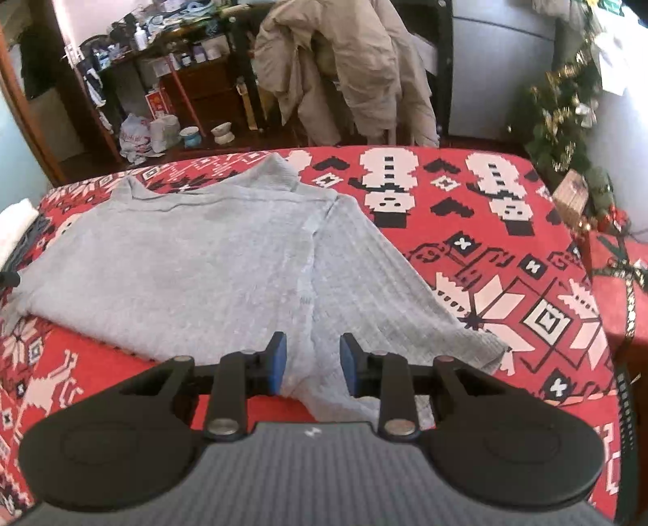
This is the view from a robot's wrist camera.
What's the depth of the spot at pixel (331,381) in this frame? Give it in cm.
Roughly 17.4 cm.
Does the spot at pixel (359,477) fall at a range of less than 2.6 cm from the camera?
No
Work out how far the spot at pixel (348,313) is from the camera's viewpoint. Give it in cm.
The camera is 20.6 cm from the spot at pixel (348,313).
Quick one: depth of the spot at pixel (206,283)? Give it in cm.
That's 24.7 cm.
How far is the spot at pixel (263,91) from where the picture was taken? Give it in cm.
Around 138.8 cm.
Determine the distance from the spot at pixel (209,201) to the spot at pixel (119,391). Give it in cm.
The distance is about 28.2 cm.
